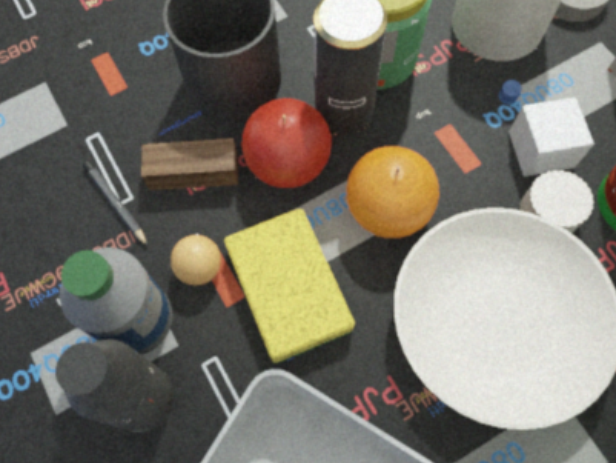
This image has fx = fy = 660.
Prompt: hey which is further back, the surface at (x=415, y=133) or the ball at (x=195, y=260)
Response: The surface at (x=415, y=133).

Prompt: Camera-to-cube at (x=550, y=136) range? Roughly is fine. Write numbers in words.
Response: Fifty-three centimetres.

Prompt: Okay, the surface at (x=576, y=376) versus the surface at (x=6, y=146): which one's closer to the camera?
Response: The surface at (x=576, y=376).

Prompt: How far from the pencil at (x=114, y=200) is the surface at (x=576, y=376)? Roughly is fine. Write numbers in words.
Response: Thirty-nine centimetres.

